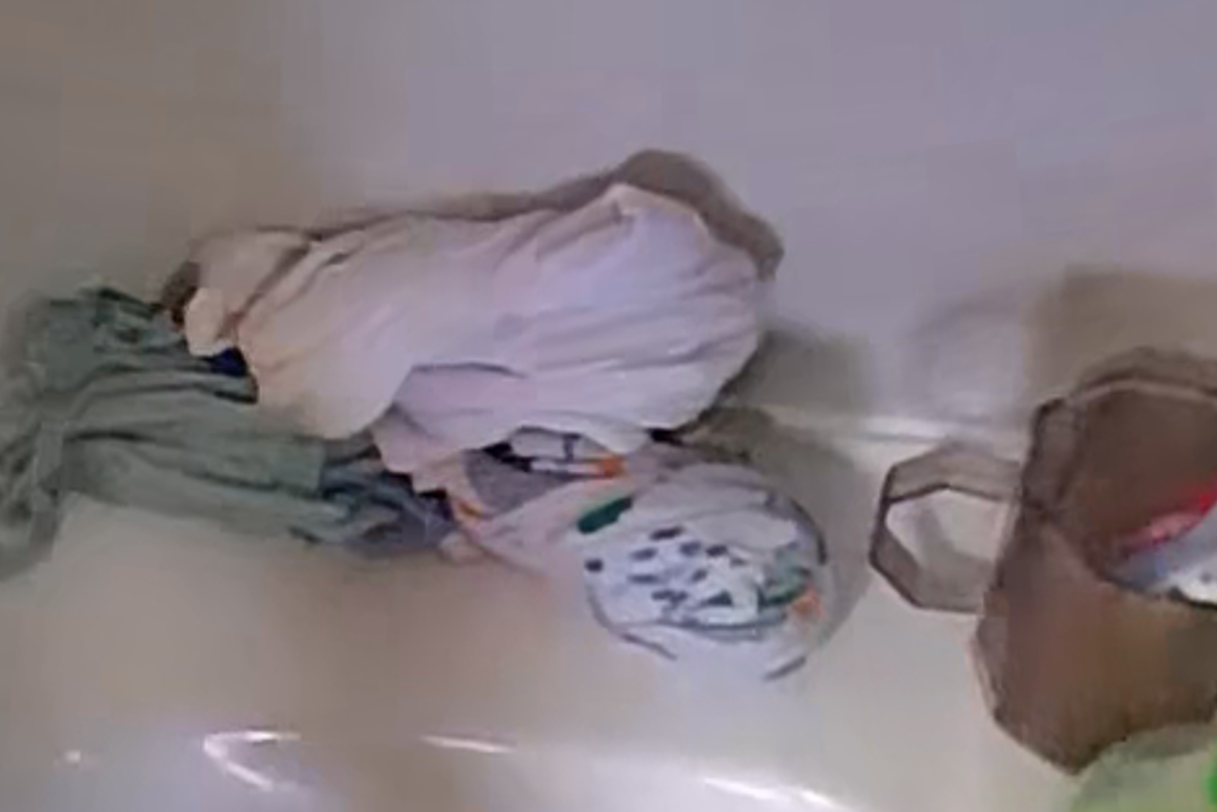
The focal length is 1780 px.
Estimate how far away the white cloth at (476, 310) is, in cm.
55.3
